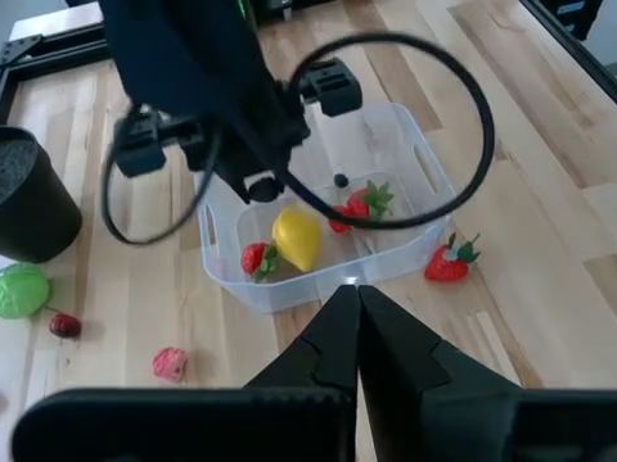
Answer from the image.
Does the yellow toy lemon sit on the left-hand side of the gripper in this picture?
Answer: Yep.
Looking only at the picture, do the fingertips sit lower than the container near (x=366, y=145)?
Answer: Yep.
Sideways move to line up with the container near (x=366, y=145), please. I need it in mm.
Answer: Right: 32 mm.
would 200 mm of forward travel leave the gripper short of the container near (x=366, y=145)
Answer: Yep.
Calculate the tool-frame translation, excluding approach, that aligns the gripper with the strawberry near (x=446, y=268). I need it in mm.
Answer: Right: 89 mm and down: 88 mm.
